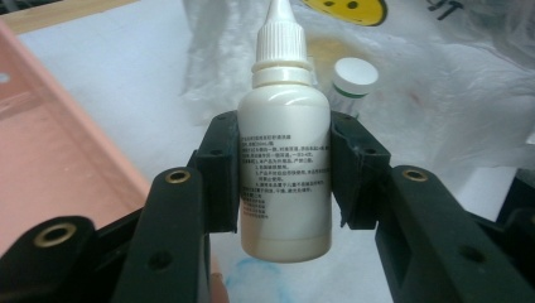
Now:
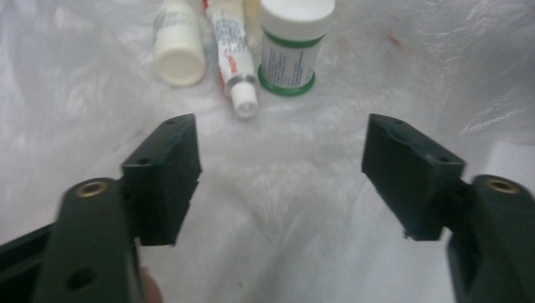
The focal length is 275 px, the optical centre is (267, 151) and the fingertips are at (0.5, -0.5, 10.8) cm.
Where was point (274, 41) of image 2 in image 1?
[338, 91]
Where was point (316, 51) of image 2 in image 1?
[362, 100]
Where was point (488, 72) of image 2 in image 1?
[476, 125]
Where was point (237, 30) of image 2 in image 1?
[313, 80]
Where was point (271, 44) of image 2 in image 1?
[336, 93]
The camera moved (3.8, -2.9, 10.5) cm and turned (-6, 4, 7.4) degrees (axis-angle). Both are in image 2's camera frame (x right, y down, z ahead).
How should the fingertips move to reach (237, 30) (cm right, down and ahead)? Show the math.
Match in image 1: (313, 80)
Lens distortion: small
With the camera's turn undone = (313, 80) rotated by (6, -4, -7.4) degrees = (283, 45)
Disparity in x = 283 − 237 = 46 px
Pixels from centre = 283 − 267 = 16 px
Depth = (focal length × move right − pixels from centre × move ahead) / disparity = (275 × 3.8 − 16 × 10.5) / 46 = (1045 − 168) / 46 = 877 / 46 = 19.1 cm
Right of the camera = (x − centre x) × depth / focal length = (237 − 267) × 19.1 / 275 = -2.1 cm
Down from the camera = (y − centre y) × depth / focal length = (30 − 151) × 19.1 / 275 = -8.4 cm
Offset = (right, down, depth) − fingertips = (-2.1, -8.4, 19.1) − (0.5, -0.5, 10.8) = (-2.6, -7.9, 8.3) cm
Between the fingers? no
